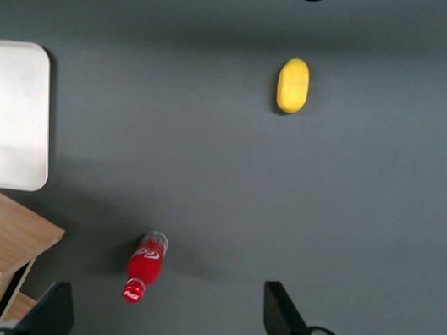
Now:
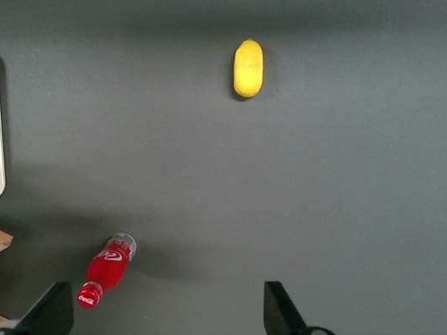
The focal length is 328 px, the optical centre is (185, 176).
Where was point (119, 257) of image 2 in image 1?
[157, 256]
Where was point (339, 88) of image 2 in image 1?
[376, 110]
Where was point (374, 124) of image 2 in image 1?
[407, 147]
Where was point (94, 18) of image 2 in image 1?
[147, 24]
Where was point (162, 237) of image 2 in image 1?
[193, 238]
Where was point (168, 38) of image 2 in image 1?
[217, 49]
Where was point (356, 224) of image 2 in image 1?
[380, 240]
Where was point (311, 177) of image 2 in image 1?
[341, 192]
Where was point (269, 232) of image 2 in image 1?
[296, 241]
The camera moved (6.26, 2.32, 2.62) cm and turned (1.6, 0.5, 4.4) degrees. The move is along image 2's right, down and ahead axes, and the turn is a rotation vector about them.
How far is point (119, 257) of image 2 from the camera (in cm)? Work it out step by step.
Same point in image 1: (157, 256)
Lens distortion: small
Without the rotation = (157, 256) rotated by (-1.6, -0.5, -4.4) degrees = (161, 268)
Parallax in x = 161 - 119 = 42 px
Pixels from centre = 161 - 185 = -24 px
Depth = (focal length · move right - pixels from centre · move ahead) / parallax = (328 · 6.26 - (-24) · 2.62) / 42 = (2053.28 - (-62.88)) / 42 = 2116.16 / 42 = 50.4 cm
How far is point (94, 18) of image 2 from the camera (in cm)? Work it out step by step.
Same point in image 1: (147, 24)
Lens distortion: small
Without the rotation = (147, 24) rotated by (-1.6, -0.5, -4.4) degrees = (134, 38)
Parallax in x = 134 - 94 = 40 px
Pixels from centre = 134 - 185 = -51 px
Depth = (focal length · move right - pixels from centre · move ahead) / parallax = (328 · 6.26 - (-51) · 2.62) / 40 = (2053.28 - (-133.62)) / 40 = 2186.9 / 40 = 54.7 cm
